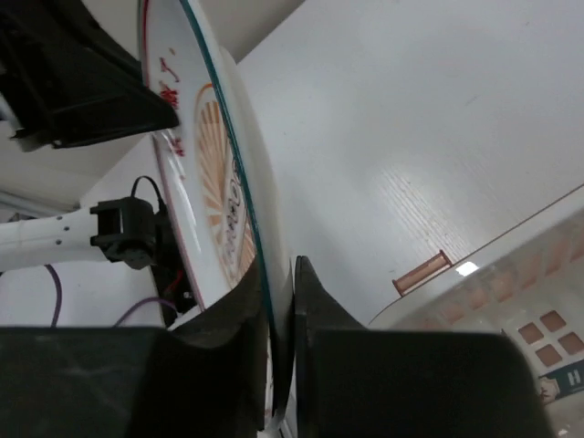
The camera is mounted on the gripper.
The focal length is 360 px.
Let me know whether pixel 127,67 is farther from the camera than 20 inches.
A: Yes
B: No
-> B: No
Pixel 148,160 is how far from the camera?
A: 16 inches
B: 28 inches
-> B: 28 inches
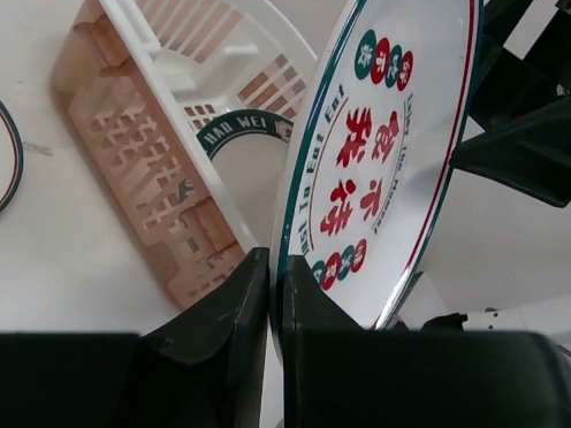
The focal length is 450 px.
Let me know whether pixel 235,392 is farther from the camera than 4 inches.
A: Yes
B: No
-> B: No
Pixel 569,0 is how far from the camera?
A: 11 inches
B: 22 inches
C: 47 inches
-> A: 11 inches
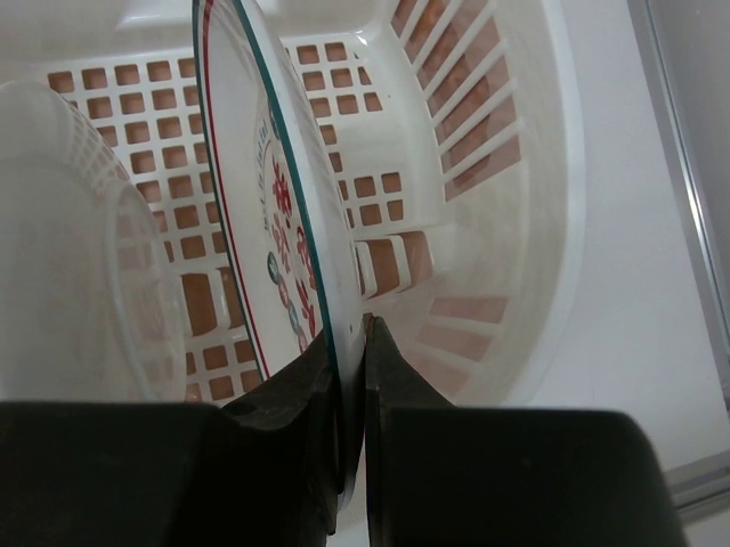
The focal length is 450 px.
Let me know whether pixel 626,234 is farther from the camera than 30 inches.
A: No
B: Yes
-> A: No
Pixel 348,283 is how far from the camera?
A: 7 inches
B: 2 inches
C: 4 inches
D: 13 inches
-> C: 4 inches
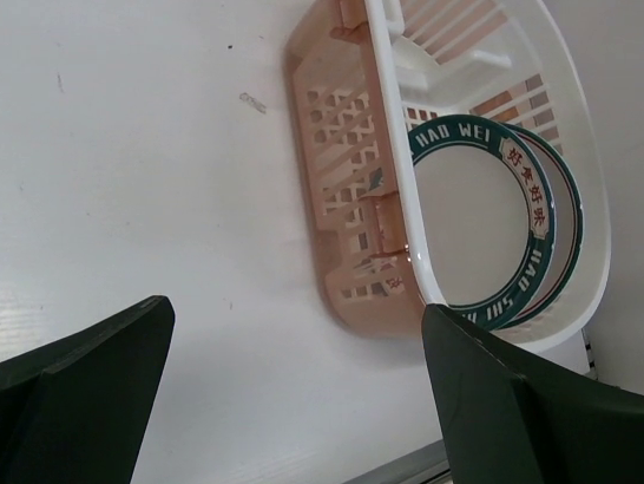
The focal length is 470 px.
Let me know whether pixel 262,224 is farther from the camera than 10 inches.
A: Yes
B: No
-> A: Yes
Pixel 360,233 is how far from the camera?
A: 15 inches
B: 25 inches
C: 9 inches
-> A: 15 inches
